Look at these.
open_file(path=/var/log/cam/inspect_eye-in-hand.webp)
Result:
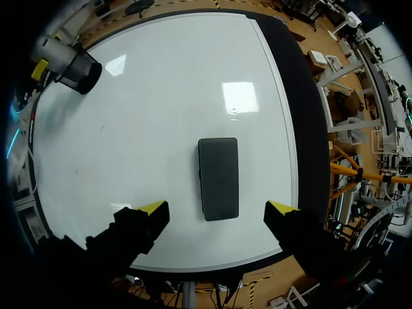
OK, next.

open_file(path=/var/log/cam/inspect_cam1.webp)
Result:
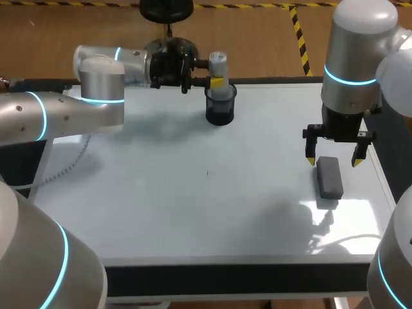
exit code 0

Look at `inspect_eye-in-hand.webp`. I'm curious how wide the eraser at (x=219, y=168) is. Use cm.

It's about 4.6 cm across.

